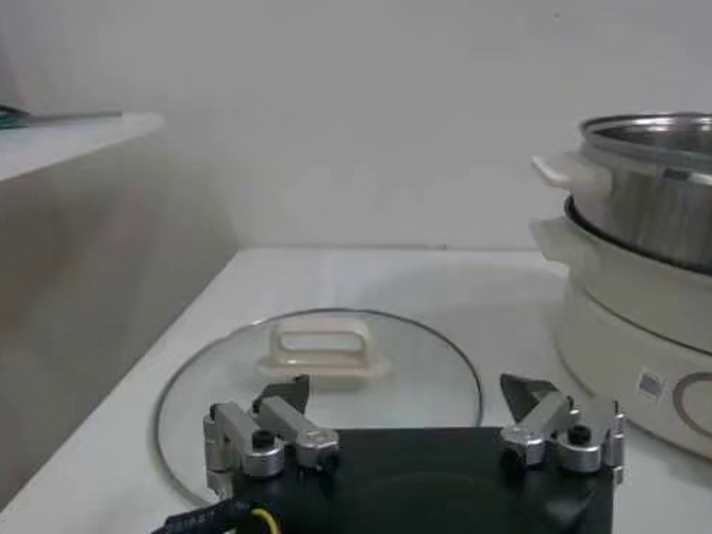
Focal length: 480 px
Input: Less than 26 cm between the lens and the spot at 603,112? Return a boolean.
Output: false
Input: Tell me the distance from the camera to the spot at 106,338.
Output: 87.7 cm
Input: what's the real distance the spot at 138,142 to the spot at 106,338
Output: 37.0 cm
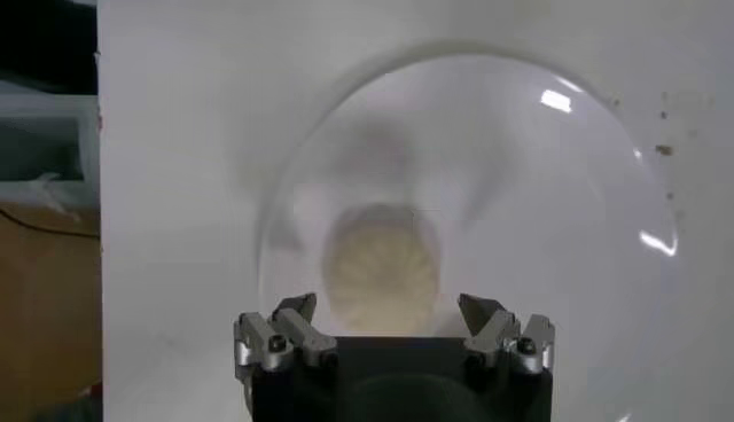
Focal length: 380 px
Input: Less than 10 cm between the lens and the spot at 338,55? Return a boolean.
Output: false
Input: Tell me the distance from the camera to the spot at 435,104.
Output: 27.7 cm
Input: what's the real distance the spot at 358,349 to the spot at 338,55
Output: 21.6 cm
